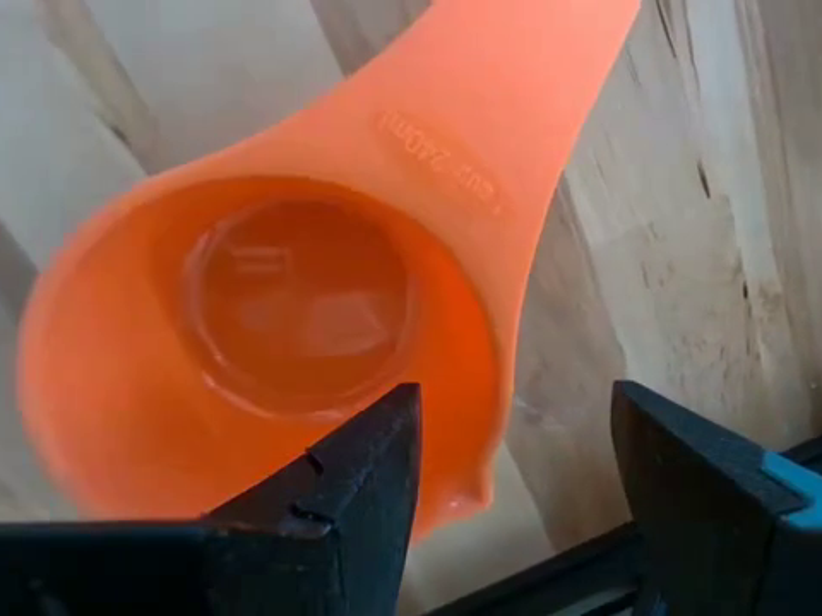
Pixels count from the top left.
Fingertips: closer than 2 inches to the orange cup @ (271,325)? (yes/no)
no
